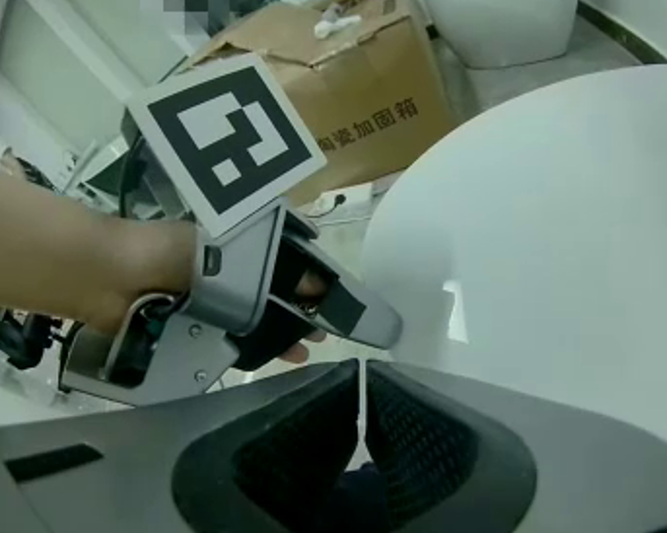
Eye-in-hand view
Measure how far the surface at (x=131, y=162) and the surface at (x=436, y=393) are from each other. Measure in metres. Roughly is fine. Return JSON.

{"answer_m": 0.17}

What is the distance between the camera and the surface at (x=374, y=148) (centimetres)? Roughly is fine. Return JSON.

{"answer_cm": 89}

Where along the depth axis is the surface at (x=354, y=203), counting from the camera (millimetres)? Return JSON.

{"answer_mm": 986}

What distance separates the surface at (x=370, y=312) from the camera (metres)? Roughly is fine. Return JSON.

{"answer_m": 0.17}

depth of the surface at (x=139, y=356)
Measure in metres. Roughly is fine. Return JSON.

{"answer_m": 0.12}

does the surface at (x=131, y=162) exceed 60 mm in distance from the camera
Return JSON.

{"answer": true}

